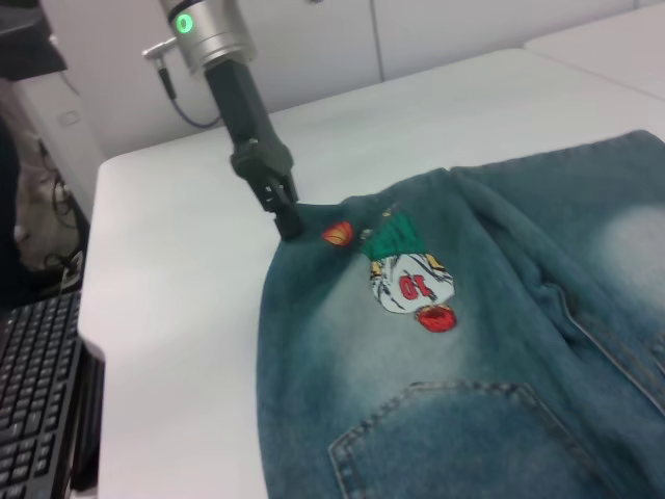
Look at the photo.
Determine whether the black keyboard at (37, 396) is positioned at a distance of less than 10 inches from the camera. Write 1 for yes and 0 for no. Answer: 0
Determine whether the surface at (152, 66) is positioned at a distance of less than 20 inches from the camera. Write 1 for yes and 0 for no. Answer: 0
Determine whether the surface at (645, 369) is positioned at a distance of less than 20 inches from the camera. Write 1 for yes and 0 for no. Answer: 1
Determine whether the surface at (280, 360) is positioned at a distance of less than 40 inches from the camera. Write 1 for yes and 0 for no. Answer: 1
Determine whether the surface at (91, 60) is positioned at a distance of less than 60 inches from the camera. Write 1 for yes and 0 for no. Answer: 1
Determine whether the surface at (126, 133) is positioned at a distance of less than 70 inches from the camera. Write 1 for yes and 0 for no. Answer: 1
